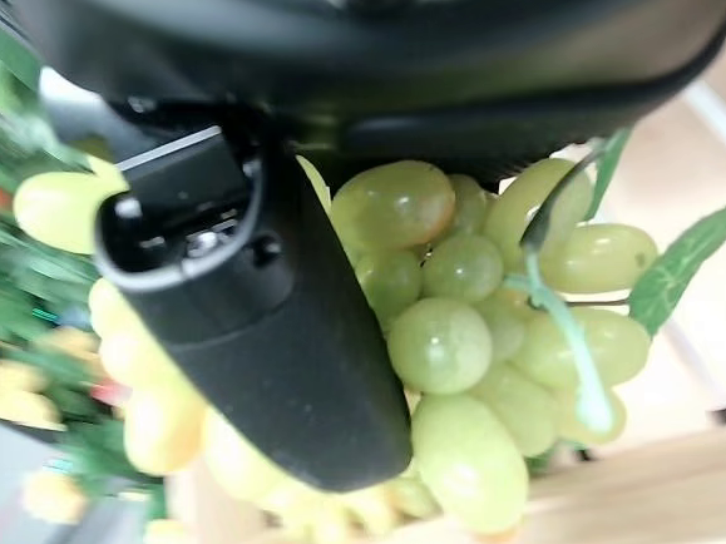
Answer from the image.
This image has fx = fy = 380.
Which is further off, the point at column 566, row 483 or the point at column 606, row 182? the point at column 566, row 483
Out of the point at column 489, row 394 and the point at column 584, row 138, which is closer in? the point at column 584, row 138
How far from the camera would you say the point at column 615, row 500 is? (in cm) 13.7 cm
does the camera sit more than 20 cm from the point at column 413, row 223 no
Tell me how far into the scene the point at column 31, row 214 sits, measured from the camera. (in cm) 9.3 cm
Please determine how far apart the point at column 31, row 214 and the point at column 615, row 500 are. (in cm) 20.8 cm
